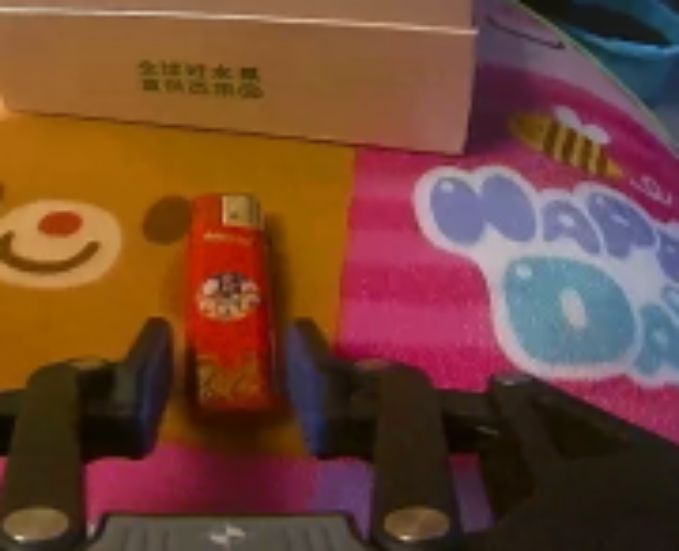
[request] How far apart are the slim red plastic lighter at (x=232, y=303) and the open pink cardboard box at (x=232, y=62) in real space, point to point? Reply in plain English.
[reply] The estimated distance from the open pink cardboard box at (x=232, y=62) to the slim red plastic lighter at (x=232, y=303) is 100mm.
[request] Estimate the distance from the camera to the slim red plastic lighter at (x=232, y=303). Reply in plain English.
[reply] The slim red plastic lighter at (x=232, y=303) is at a depth of 171mm.
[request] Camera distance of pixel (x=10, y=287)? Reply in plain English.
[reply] The depth of pixel (x=10, y=287) is 187mm.
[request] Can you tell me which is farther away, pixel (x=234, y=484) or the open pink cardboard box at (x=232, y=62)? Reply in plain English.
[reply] Comparing pixel (x=234, y=484) with the open pink cardboard box at (x=232, y=62), the object at greater depth is the open pink cardboard box at (x=232, y=62).
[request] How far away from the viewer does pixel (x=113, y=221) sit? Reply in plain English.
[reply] Along the camera's viewing axis, pixel (x=113, y=221) is 210mm out.
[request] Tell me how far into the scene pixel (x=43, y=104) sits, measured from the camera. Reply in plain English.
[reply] Relative to the camera, pixel (x=43, y=104) sits at a depth of 250mm.
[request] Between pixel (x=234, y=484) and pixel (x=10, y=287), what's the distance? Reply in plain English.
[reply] The distance separating pixel (x=234, y=484) and pixel (x=10, y=287) is roughly 98mm.
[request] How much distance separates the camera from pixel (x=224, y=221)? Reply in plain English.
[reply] Judging by eye, pixel (x=224, y=221) is 191mm from the camera.
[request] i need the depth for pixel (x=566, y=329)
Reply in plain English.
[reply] Pixel (x=566, y=329) lies at roughly 187mm from the camera.
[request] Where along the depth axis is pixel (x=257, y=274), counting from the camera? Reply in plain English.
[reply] Looking through the camera, pixel (x=257, y=274) is about 180mm away.
